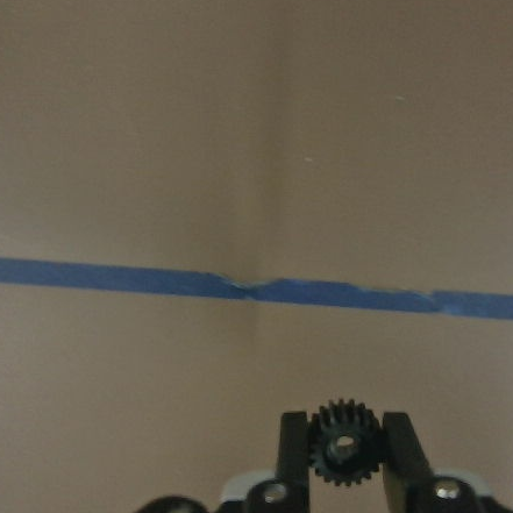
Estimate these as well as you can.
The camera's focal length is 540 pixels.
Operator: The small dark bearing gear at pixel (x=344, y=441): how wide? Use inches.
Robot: Around 0.7 in across.
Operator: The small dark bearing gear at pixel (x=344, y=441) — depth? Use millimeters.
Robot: Approximately 148 mm.
